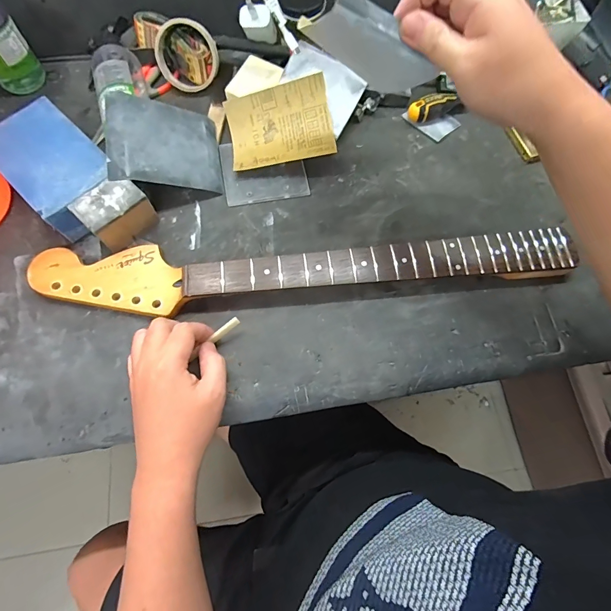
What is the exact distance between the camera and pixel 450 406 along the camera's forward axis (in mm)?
1128

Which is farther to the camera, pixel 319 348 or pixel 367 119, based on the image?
pixel 367 119

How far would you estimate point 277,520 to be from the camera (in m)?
0.469

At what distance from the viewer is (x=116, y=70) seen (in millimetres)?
449

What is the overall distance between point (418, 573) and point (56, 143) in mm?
574

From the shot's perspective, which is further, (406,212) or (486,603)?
(406,212)

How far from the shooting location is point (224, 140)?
19.77 inches

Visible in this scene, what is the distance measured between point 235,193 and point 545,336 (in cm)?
42.8

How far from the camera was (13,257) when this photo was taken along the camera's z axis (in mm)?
435

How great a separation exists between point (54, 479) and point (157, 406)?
3.157 ft

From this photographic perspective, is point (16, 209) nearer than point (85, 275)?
No

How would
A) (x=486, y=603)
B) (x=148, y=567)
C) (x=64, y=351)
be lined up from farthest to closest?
(x=64, y=351) → (x=148, y=567) → (x=486, y=603)

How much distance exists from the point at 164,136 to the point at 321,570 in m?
0.516

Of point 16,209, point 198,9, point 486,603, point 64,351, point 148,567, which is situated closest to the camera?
point 486,603

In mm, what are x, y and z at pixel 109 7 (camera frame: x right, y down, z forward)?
(-274, -416, 491)

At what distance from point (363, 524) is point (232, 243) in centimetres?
34.6

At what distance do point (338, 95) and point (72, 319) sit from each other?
0.446m

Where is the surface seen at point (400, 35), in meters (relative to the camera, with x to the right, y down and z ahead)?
(0.080, -0.226, 0.294)

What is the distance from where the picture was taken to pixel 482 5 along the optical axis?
10.02 inches

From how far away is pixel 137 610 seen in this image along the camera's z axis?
0.940ft

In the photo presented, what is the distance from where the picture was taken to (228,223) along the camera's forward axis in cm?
46.1

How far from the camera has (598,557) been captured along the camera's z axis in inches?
7.69

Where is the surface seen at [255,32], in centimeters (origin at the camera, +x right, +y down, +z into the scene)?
(-7.4, -40.1, 51.7)
